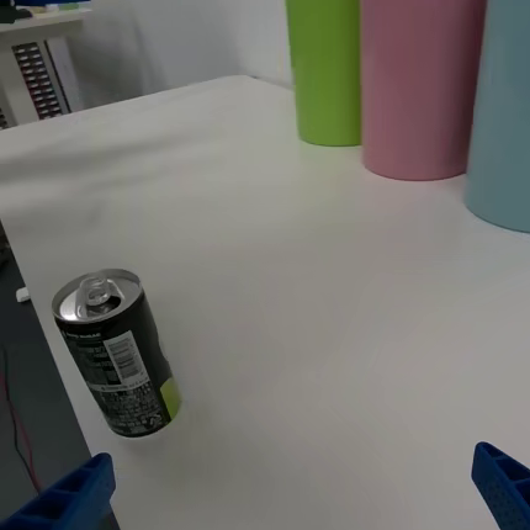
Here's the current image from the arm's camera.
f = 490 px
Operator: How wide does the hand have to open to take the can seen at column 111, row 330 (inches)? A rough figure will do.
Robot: About 2 inches.
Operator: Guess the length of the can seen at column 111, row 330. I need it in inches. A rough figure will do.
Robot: close to 4 inches
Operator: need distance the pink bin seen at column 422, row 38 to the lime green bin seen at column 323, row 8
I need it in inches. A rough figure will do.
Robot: Somewhere around 7 inches.
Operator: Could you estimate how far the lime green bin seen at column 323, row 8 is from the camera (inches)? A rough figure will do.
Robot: Around 24 inches.
